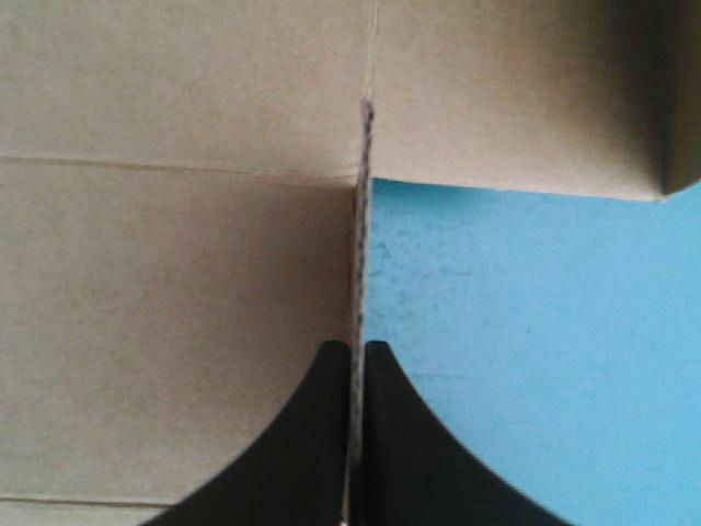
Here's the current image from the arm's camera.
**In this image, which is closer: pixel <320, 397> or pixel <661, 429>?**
pixel <320, 397>

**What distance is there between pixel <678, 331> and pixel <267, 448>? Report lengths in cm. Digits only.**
27.1

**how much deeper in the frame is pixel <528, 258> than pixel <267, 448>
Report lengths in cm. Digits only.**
18.0

